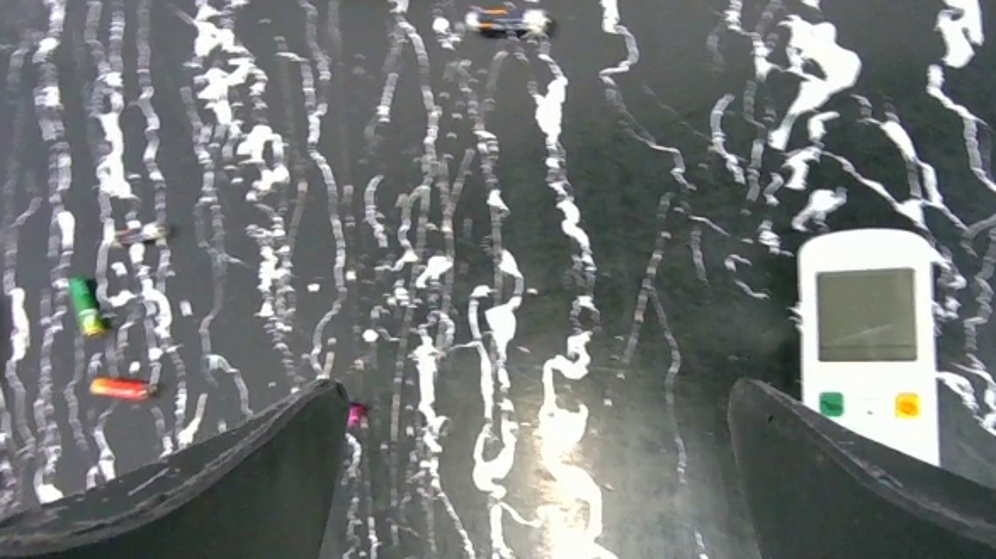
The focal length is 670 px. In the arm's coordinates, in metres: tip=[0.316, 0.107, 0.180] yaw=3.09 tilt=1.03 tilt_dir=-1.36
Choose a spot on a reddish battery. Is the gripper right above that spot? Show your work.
Reddish battery: at (104, 386)
Spot straight below the gripper: (691, 390)
Error right in the picture ≈ -0.377 m
Error up in the picture ≈ 0.003 m
Picture right, in the arm's axes = (cos(yaw), sin(yaw)) = (cos(3.09), sin(3.09)) = (-0.999, 0.052)
Picture up, in the arm's axes = (-sin(yaw), cos(yaw)) = (-0.052, -0.999)
Move = error right * picture right + error up * picture up = -0.377 * (-0.999, 0.052) + 0.003 * (-0.052, -0.999) = (0.376, -0.023) m
Target = tip + move = (0.316, 0.107) + (0.376, -0.023) = (0.692, 0.084) m
Length of the move = sqrt(0.376^2 + (-0.023)^2) = 0.377 m
Lined up (within 0.02 m)? 0.377 >= 0.02, so no
